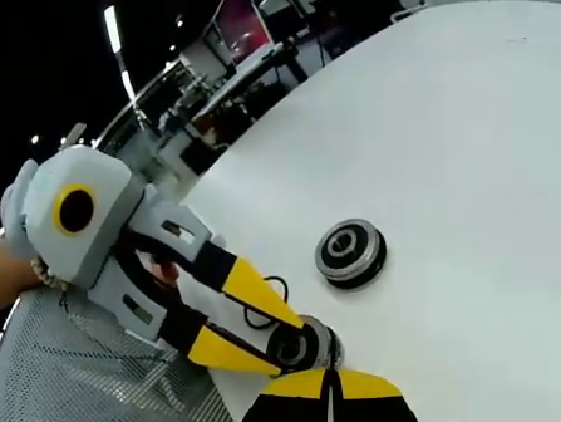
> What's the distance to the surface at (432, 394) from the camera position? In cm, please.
~8.2 cm
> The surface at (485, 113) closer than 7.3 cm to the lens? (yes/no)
No
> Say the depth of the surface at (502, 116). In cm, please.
~15.7 cm
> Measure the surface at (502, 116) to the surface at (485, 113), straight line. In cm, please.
~1.8 cm
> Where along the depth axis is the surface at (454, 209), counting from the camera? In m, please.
~0.138 m
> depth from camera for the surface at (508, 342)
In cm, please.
~7.3 cm
